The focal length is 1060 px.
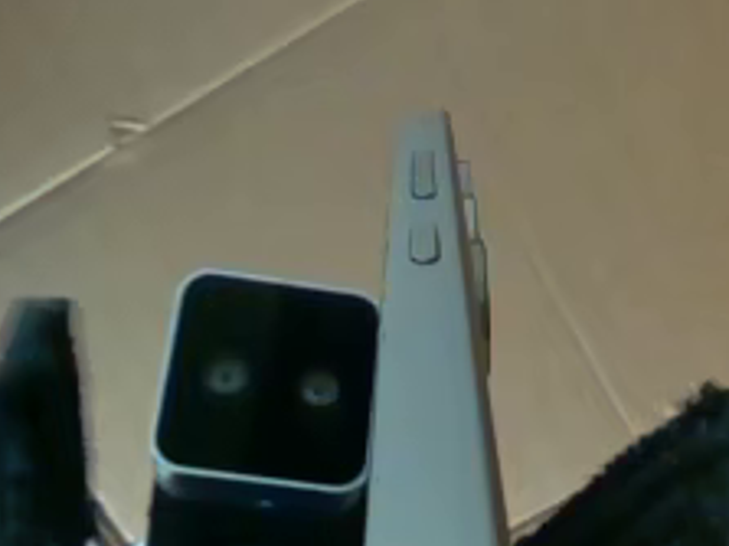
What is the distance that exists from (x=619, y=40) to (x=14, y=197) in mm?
408

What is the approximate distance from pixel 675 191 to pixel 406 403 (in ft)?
2.10

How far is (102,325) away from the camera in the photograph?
0.73 meters

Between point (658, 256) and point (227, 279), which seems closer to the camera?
point (227, 279)

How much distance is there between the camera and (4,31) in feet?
2.26

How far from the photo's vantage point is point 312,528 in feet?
0.62

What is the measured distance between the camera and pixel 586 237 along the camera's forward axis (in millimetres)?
715

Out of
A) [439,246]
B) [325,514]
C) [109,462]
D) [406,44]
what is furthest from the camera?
[109,462]

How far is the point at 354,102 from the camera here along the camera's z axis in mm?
692

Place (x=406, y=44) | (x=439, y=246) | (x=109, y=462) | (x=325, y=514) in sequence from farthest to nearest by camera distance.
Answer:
(x=109, y=462), (x=406, y=44), (x=325, y=514), (x=439, y=246)

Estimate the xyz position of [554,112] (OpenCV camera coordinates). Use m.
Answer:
(0.125, -0.104, 0.693)

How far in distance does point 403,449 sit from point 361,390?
0.10 metres

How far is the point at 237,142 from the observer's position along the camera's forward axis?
2.295 feet

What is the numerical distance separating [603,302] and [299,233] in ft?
0.70

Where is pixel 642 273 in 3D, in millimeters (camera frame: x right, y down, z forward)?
(191, 0, 720)

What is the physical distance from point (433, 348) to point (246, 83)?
0.60 meters

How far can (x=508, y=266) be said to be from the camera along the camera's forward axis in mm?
721

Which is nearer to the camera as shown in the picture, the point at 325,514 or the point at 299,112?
the point at 325,514

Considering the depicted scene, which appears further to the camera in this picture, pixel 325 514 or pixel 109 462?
pixel 109 462

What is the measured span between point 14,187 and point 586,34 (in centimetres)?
38.6

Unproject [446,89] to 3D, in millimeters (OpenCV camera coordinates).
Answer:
(54, -118, 690)

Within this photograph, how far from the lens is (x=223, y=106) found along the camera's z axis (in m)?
0.69

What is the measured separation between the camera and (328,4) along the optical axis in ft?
2.22
